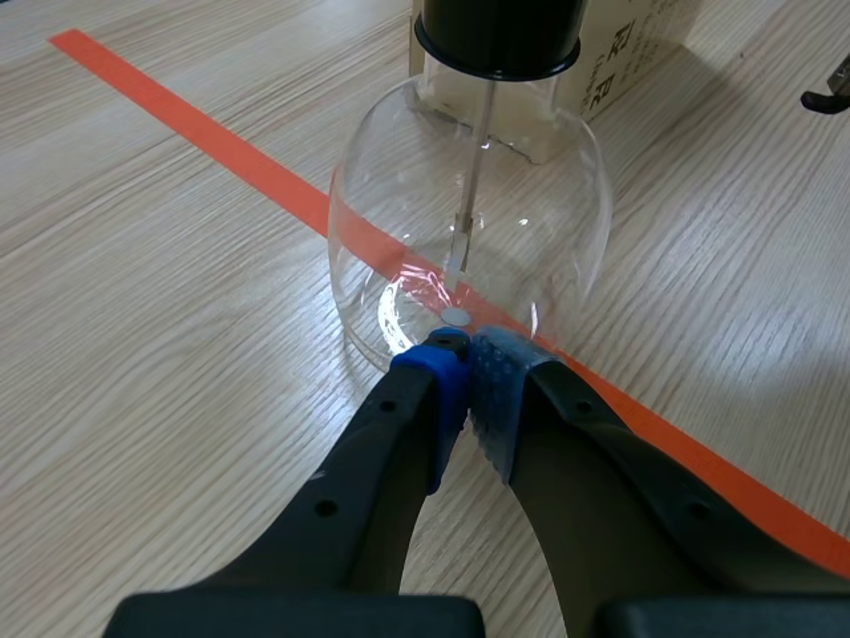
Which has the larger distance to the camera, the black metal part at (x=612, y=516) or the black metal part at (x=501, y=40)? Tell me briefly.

That would be the black metal part at (x=501, y=40).

